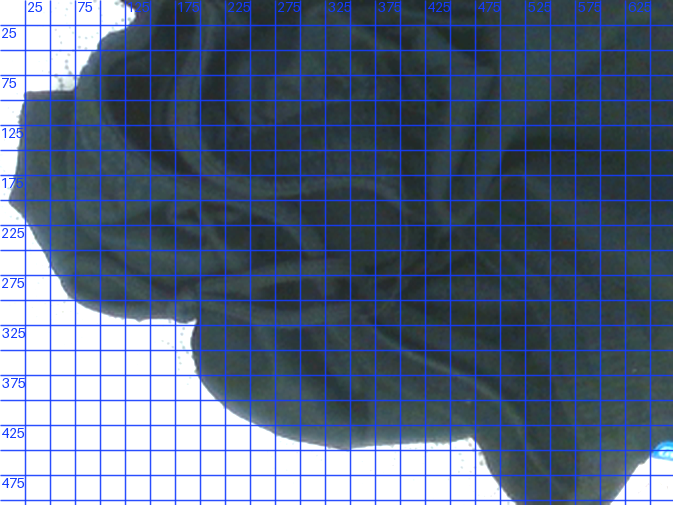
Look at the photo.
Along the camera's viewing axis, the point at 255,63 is forty-one centimetres out.
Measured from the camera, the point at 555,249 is forty-two centimetres away.
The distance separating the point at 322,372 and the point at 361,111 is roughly nine centimetres.
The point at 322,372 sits forty-three centimetres from the camera.
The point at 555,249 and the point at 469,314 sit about four centimetres from each other.
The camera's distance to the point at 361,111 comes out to forty-one centimetres.
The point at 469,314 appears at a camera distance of forty-four centimetres.
